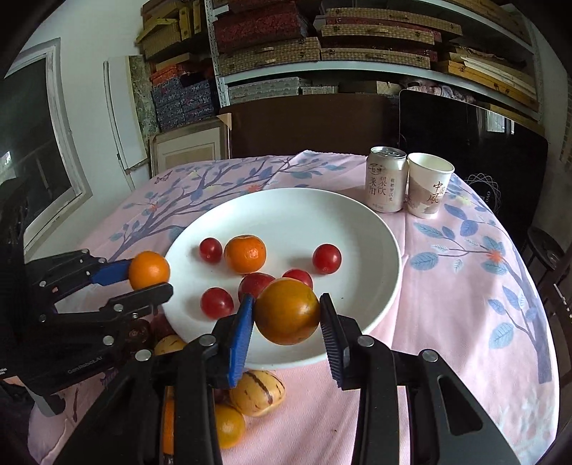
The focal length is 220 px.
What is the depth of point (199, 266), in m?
0.250
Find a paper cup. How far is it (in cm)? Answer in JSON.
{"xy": [429, 171], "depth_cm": 23.2}
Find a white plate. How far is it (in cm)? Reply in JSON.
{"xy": [292, 220], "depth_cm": 30.2}
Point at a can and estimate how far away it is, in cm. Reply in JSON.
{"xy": [386, 173], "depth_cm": 26.9}
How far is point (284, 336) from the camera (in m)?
0.105
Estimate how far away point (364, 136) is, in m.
0.914
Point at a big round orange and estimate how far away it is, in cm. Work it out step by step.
Position in the image: (286, 309)
Endpoints: (261, 293), (314, 331)
Span in pixels = √((314 − 261)² + (331 − 293)²) = 65 px
True span ≈ 3.4 cm
Distance = focal length × true span ÷ span in pixels = 220 × 3.4 ÷ 65 = 11.5 cm
